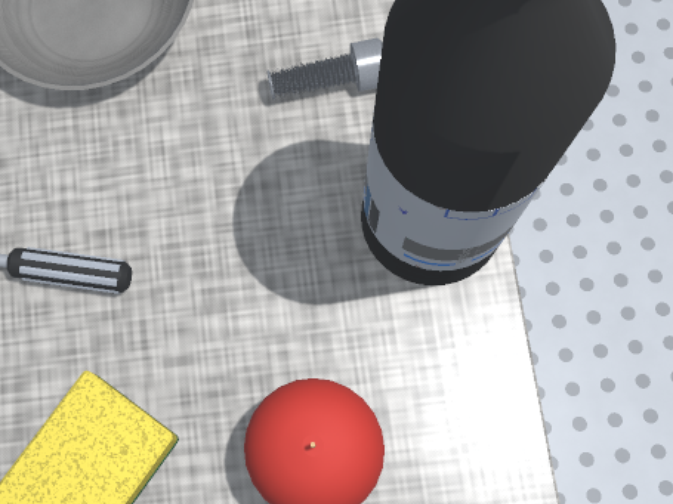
1. What's the camera depth reading for the bolt at <332, 71>?
59.4 cm.
2. What's the camera depth reading for the bottle at <484, 87>?
33.8 cm.
3. Seen from the camera, which is farther off, pixel <417, 77> or the screwdriver at <37, 265>?
The screwdriver at <37, 265>.
4. What depth does the camera see pixel <332, 399> at?
50.3 cm.
5. Estimate the camera's range to pixel <431, 275>.
55.9 cm.
